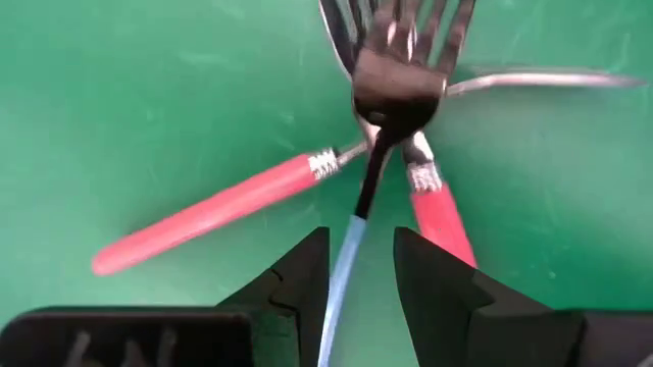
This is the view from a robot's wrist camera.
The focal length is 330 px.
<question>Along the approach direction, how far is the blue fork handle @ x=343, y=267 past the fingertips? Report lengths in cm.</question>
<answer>Along the tool axis, the blue fork handle @ x=343, y=267 sits beyond the tool tip by 1.3 centimetres.</answer>
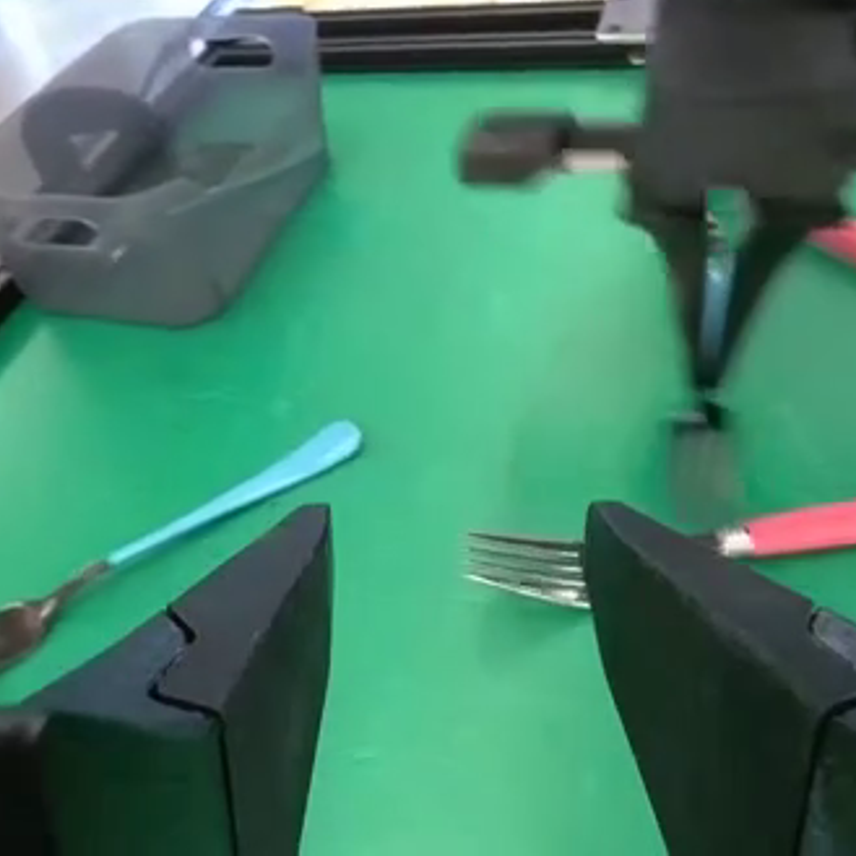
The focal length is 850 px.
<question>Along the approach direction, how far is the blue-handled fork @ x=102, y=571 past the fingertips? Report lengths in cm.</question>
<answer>Along the tool axis, the blue-handled fork @ x=102, y=571 sits beyond the tool tip by 18.5 centimetres.</answer>
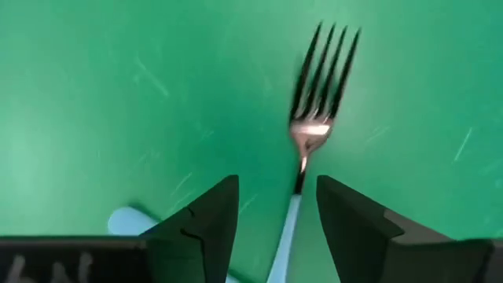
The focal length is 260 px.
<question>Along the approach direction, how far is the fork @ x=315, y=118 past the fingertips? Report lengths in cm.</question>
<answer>Along the tool axis, the fork @ x=315, y=118 sits beyond the tool tip by 2.6 centimetres.</answer>
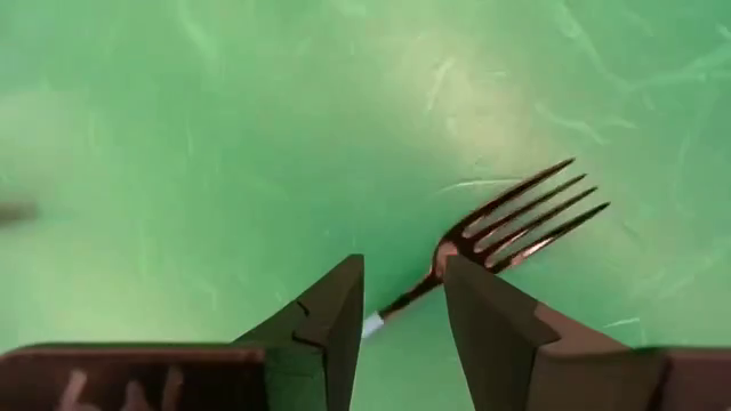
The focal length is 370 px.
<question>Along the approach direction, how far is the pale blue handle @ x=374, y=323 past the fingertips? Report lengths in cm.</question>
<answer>Along the tool axis, the pale blue handle @ x=374, y=323 sits beyond the tool tip by 1.9 centimetres.</answer>
